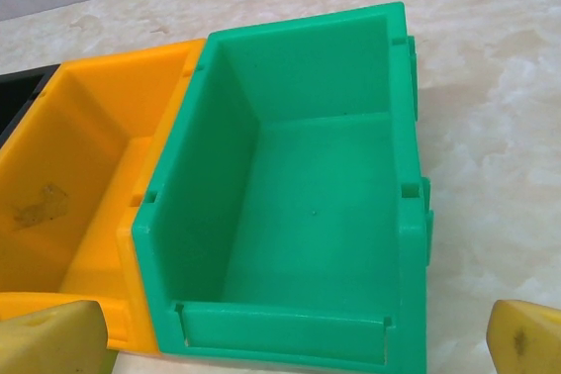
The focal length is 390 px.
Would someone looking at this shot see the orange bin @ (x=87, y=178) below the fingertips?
no
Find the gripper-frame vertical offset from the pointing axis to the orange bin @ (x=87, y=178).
down 2.2in
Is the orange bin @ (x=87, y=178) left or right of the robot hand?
left
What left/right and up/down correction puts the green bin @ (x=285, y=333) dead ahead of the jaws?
left 0.2in and down 2.3in
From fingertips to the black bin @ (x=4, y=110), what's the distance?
roughly 13.7in
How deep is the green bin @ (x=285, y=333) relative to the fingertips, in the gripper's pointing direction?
roughly 1.9in
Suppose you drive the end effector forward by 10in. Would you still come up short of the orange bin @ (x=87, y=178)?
no
